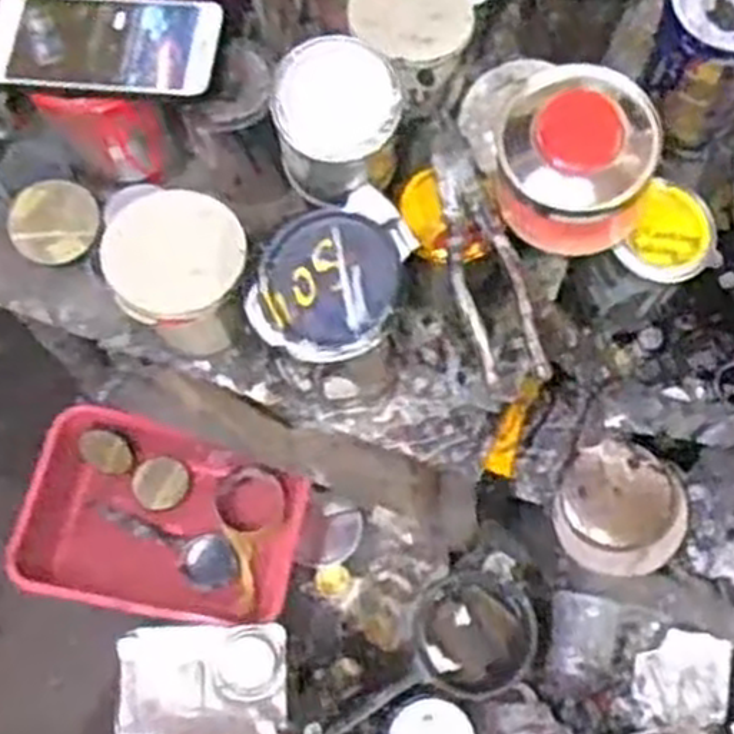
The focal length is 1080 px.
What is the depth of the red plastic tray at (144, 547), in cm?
128.3
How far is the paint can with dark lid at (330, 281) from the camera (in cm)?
71.7
